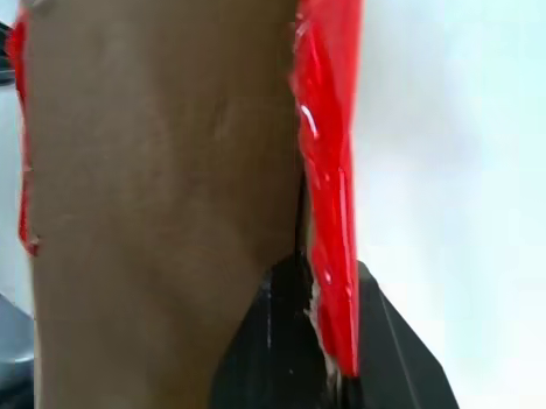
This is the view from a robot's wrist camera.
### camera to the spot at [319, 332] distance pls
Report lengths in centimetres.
The depth is 6.5 centimetres.

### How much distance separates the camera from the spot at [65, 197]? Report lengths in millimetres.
Looks like 92 millimetres.

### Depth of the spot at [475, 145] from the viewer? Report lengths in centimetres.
Looks like 15.8 centimetres.

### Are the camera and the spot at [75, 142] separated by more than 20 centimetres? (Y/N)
N

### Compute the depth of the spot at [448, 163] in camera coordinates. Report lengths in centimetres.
The spot at [448, 163] sits about 16.2 centimetres away.

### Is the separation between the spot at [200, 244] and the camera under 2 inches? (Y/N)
N

